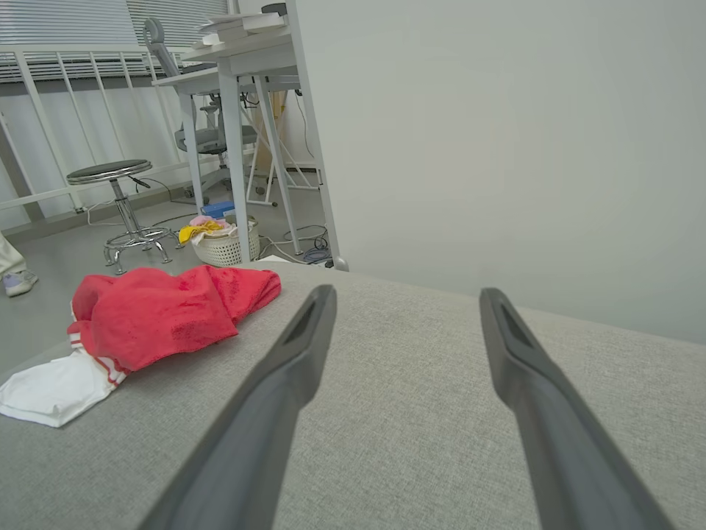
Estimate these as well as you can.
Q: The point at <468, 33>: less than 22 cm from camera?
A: No.
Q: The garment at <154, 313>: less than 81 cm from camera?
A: Yes.
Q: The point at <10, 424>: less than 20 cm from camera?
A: No.
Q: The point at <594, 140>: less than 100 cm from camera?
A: Yes.
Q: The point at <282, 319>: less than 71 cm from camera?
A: Yes.
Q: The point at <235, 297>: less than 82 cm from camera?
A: Yes.
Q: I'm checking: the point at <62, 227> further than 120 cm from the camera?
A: Yes.
